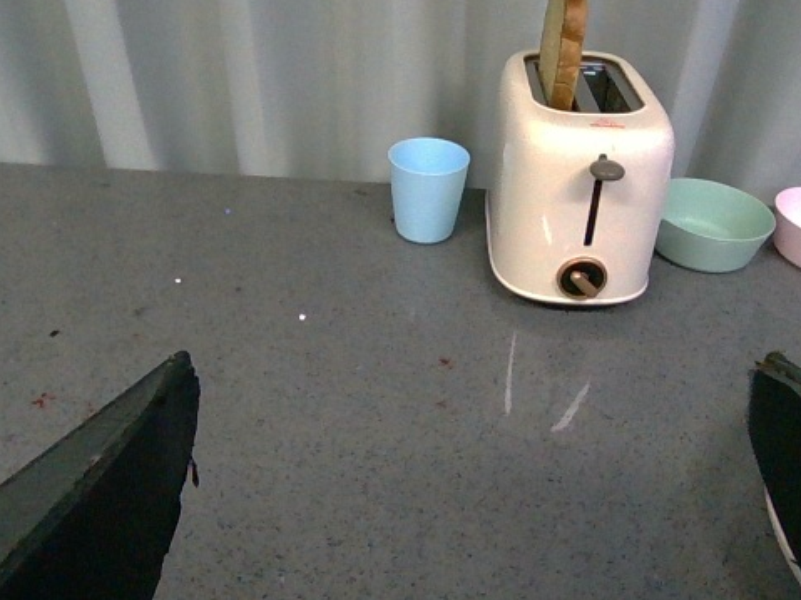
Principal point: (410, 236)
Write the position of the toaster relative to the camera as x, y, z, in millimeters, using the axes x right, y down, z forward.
(125, -33, 508)
